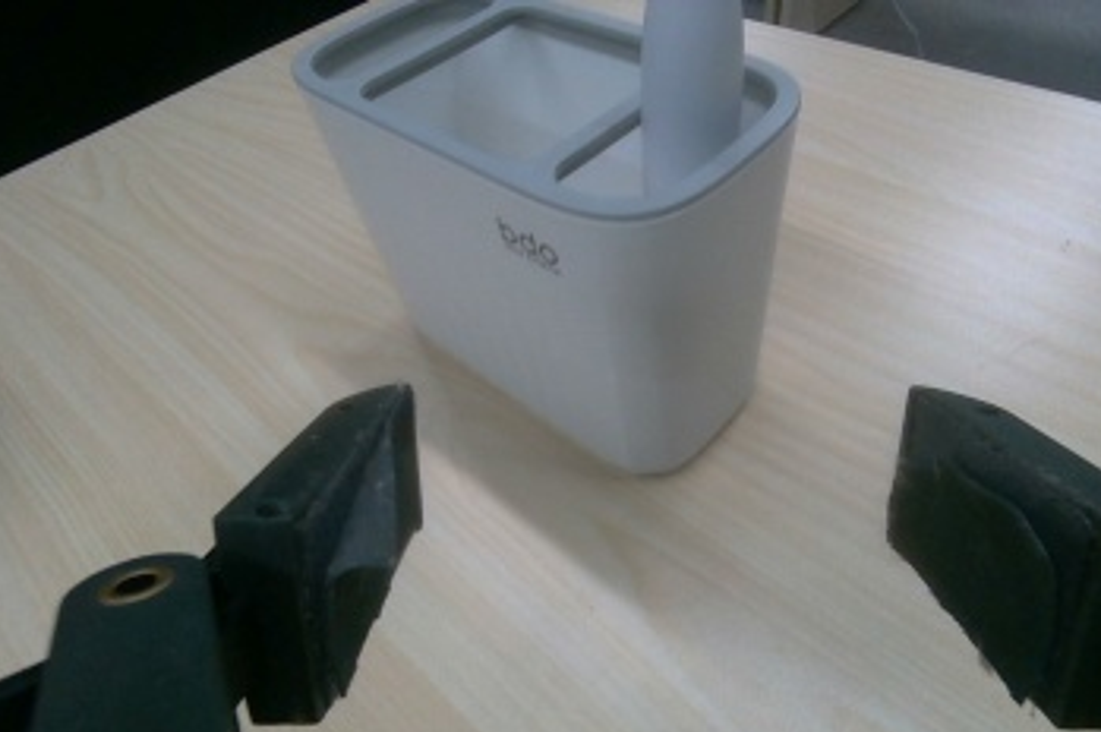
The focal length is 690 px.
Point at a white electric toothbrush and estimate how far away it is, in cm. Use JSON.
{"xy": [673, 140], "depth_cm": 16.0}
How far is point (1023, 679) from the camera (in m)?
0.073
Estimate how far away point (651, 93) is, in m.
0.157
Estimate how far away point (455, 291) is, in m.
0.222
